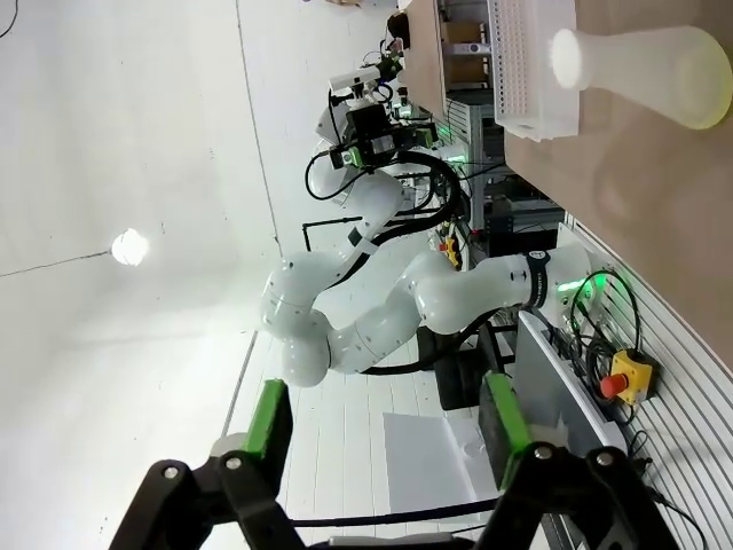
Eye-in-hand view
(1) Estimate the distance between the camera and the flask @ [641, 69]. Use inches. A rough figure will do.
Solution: 8 inches.
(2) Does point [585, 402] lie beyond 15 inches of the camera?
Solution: Yes.
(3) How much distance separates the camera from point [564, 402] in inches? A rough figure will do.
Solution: 35 inches.
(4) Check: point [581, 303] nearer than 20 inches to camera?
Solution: No.
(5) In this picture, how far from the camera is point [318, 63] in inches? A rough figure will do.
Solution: 130 inches.
